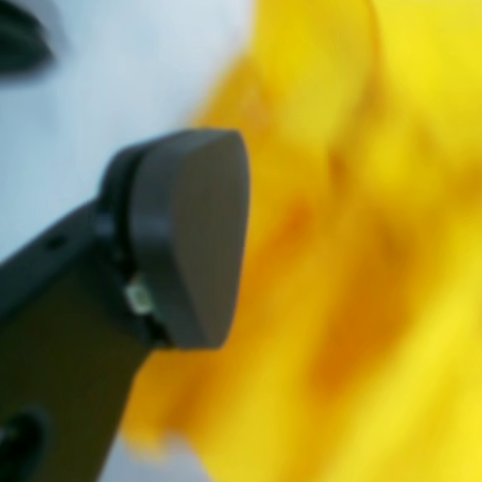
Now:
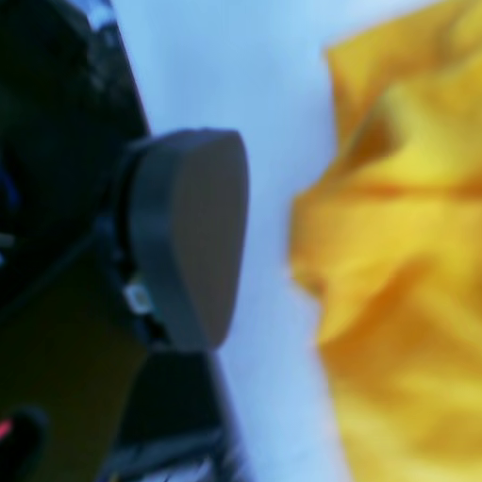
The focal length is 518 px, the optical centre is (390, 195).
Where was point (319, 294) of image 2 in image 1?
hidden
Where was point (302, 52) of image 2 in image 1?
[109, 128]
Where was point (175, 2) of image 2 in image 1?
[7, 108]
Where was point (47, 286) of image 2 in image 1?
on the gripper
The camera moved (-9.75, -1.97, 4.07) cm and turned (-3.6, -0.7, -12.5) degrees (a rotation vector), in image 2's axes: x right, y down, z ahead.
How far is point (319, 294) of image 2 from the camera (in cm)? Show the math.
In image 1: hidden, so can't triangulate
Depth: about 21.7 cm
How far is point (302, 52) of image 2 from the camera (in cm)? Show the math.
In image 1: (109, 128)
Lens distortion: small
Without the rotation = (109, 128) rotated by (3.6, 0.7, 12.5) degrees = (138, 36)
Disparity in x = 138 - 302 = -164 px
Pixels from centre = 138 - 390 = -252 px
Depth = (focal length * move right - pixels from centre * move ahead) / disparity = (518 * (-9.75) - (-252) * 4.07) / (-164) = (-5050.5 - (-1025.64)) / (-164) = -4024.86 / (-164) = 24.5 cm
